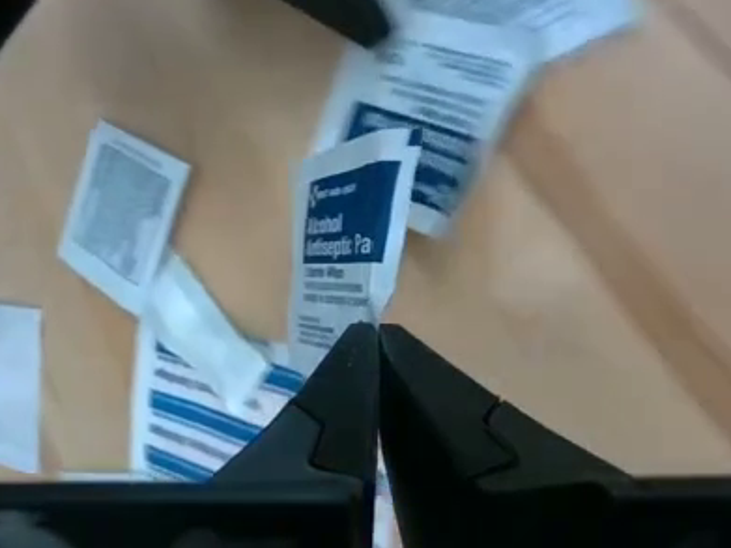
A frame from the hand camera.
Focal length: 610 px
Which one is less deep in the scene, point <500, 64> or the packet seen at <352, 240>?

The packet seen at <352, 240>, it seems.

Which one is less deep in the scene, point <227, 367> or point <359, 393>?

Point <359, 393>, it seems.

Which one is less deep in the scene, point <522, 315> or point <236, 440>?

Point <522, 315>, it seems.

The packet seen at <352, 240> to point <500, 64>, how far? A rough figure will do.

roughly 58 millimetres

